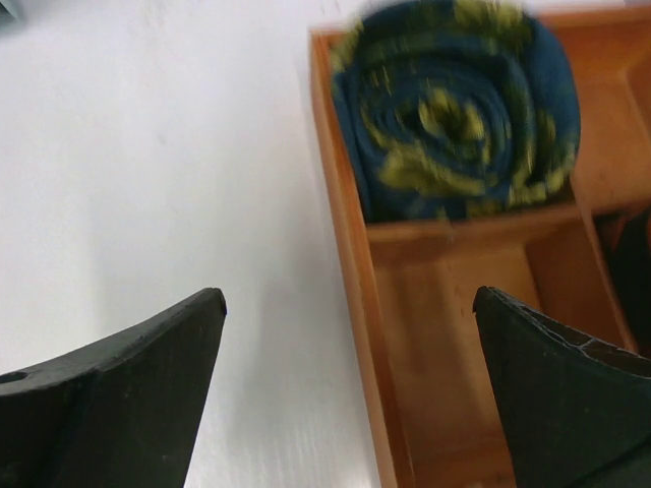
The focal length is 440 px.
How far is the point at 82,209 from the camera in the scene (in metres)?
0.201

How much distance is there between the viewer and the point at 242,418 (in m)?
0.179

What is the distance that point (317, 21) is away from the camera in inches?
9.15

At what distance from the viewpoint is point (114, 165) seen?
8.16 inches

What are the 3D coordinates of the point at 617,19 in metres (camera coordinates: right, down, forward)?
(0.128, -0.098, 0.183)

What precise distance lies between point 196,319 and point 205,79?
0.467 feet

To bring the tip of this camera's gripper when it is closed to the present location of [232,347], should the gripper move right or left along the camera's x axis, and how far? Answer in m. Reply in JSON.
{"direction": "left", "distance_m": 0.047}

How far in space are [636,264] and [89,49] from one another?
0.256 m

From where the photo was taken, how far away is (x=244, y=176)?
20.8 centimetres

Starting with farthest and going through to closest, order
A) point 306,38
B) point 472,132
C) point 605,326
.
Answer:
point 306,38, point 472,132, point 605,326

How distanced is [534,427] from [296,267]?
120mm

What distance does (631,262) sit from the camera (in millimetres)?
139

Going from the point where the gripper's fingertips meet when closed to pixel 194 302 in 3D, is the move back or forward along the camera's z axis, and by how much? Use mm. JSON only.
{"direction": "back", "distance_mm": 22}

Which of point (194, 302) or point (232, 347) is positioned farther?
point (232, 347)

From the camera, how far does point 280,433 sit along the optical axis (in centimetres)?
17.8

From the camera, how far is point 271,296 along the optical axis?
0.193 metres

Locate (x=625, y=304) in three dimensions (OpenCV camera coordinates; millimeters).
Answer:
(103, 21, 144)

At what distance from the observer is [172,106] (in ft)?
0.710

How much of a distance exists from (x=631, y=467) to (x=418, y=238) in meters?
0.100

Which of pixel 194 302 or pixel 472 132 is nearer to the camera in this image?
pixel 194 302

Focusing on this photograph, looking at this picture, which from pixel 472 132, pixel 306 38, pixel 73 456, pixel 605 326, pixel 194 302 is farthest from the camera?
pixel 306 38

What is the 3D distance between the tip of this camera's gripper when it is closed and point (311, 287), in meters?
0.047

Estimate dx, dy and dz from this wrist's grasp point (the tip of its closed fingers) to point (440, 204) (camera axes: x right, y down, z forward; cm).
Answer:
(3.4, -3.1, 0.7)

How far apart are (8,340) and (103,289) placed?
0.040 m

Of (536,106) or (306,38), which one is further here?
(306,38)

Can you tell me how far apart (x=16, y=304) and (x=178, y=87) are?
120 millimetres

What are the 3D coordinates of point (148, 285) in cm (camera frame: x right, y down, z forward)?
(-7.6, 1.8, 19.3)
